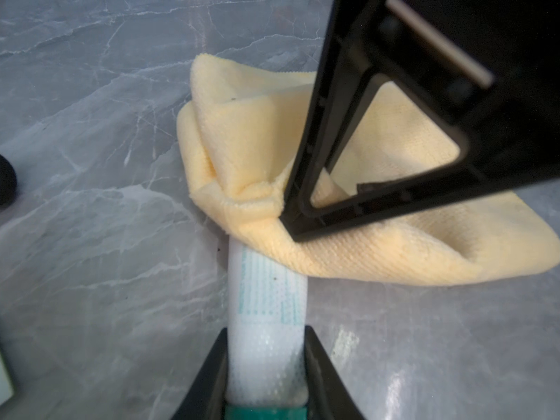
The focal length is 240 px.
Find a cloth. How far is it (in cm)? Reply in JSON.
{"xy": [399, 252], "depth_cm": 8.3}
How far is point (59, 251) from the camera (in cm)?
11.4
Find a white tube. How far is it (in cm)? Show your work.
Pixel: (266, 289)
Edge pixels: (228, 322), (304, 323)
Span in pixels = sqrt((304 - 228)**2 + (323 - 322)**2) = 76 px
Actual span ~ 2.9 cm
Depth = focal length * actual span / span in pixels = 240 * 2.9 / 76 = 9.2 cm
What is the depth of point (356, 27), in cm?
6.3
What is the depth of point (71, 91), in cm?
16.7
